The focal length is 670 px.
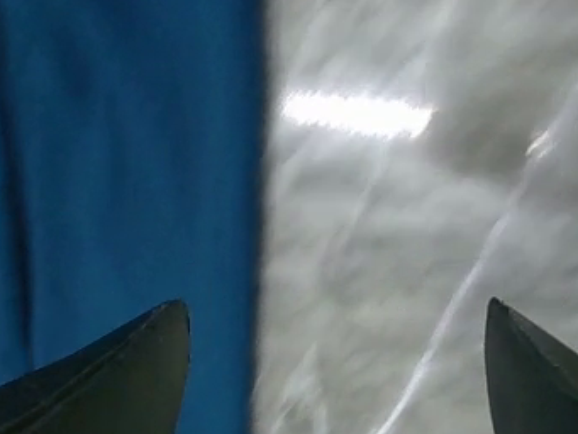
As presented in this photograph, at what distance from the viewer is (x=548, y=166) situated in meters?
0.171

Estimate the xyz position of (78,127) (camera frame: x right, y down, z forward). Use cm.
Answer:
(-7.7, -3.3, 25.5)

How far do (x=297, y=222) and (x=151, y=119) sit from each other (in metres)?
0.061

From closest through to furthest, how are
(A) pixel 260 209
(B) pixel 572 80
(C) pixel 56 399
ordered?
(C) pixel 56 399, (B) pixel 572 80, (A) pixel 260 209

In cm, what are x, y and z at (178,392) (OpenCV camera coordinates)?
(-2.3, 3.7, 14.3)

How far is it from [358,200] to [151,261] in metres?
0.095

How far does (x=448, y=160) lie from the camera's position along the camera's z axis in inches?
7.32

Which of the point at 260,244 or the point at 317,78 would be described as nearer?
the point at 317,78

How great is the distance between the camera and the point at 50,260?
0.296 meters

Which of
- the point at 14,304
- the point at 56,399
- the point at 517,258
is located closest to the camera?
the point at 56,399

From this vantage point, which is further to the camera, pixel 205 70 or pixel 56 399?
pixel 205 70

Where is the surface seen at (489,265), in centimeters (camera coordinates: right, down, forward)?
(5.9, 1.4, 19.1)

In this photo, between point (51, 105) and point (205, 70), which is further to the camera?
point (51, 105)

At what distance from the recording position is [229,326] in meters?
0.252

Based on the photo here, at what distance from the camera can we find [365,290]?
220mm

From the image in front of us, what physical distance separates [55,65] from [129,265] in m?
0.079

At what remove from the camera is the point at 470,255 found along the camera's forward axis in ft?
0.634

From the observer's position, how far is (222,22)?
20.2cm

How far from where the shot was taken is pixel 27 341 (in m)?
0.330

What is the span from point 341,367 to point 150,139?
0.105 meters

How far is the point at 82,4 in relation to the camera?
0.754 feet

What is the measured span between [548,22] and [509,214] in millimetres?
53

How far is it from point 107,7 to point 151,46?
0.020 m
